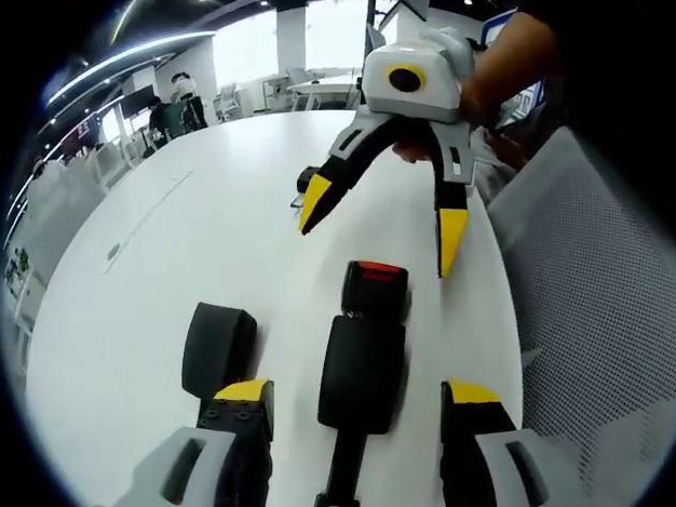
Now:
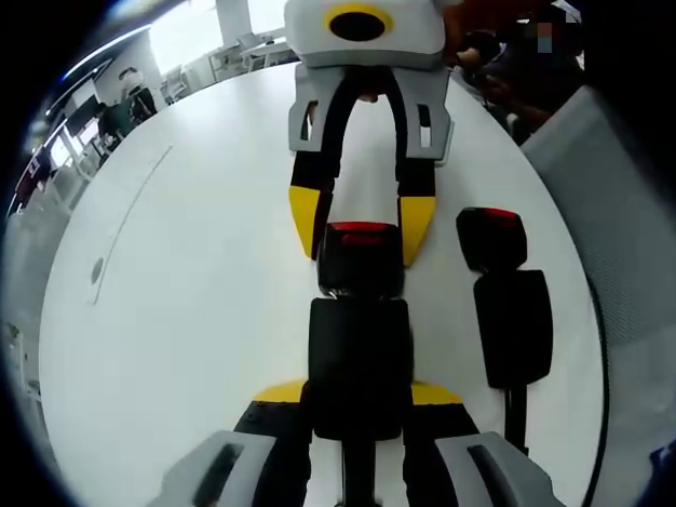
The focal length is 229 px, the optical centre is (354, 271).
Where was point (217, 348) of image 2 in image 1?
[169, 319]
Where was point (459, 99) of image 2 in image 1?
hidden
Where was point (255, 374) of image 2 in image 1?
[182, 341]
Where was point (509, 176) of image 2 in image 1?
hidden
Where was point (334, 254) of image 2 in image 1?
moved
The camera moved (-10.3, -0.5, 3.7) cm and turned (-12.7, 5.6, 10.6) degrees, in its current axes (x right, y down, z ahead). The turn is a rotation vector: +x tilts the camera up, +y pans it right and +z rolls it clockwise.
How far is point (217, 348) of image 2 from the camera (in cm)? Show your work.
In image 1: (169, 319)
Lens distortion: too large to triangulate
Depth by eye ≈ 13.0 cm
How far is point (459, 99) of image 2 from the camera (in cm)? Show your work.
In image 1: hidden, so can't triangulate
Depth by eye ≈ 29.5 cm
